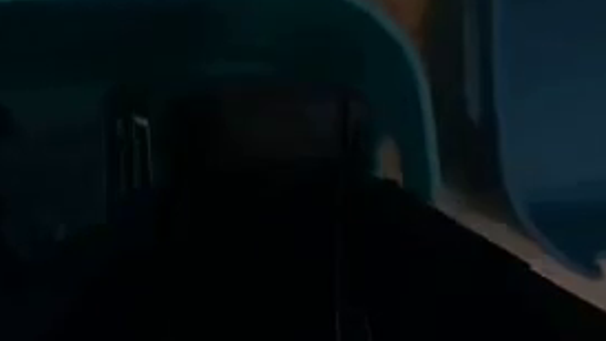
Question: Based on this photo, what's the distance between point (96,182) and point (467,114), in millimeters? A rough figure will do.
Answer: Somewhere around 100 millimetres.

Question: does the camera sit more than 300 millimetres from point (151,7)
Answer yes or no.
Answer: no

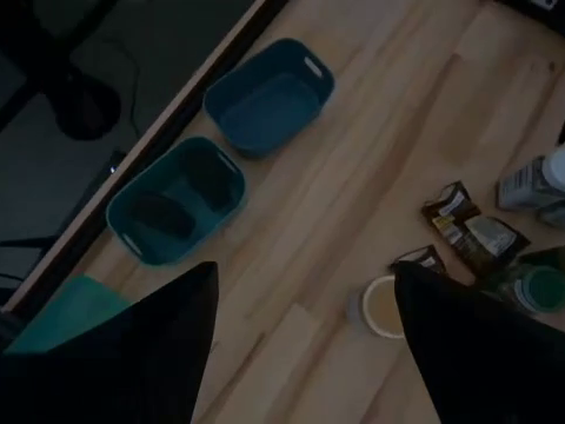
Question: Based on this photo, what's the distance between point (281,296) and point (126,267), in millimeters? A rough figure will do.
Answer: Somewhere around 198 millimetres.

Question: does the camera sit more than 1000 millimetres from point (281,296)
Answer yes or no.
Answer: no

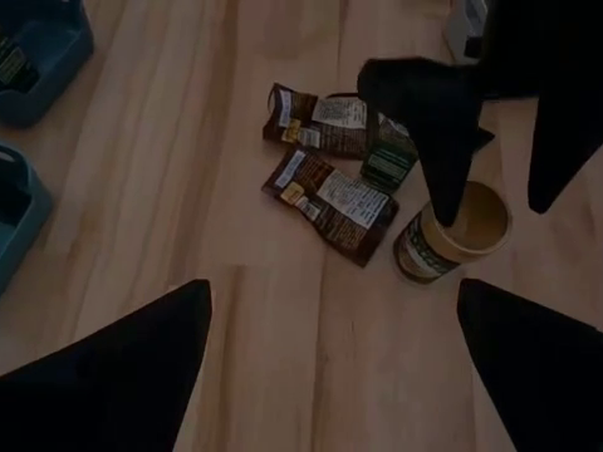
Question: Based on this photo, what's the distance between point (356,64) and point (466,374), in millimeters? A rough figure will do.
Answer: Somewhere around 348 millimetres.

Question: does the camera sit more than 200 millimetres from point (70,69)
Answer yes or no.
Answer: yes

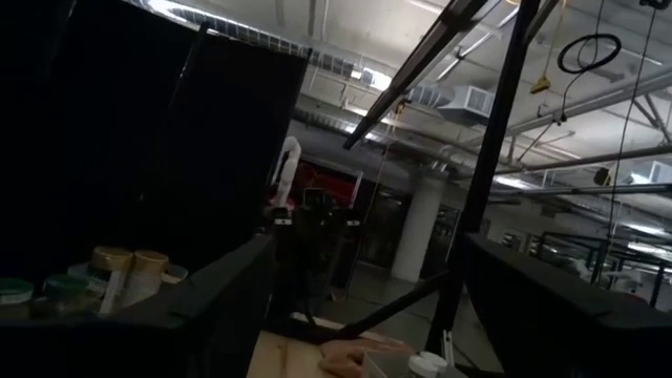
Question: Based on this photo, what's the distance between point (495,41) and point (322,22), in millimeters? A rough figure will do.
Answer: Somewhere around 1829 millimetres.

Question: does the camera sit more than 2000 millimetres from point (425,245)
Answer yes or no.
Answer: yes

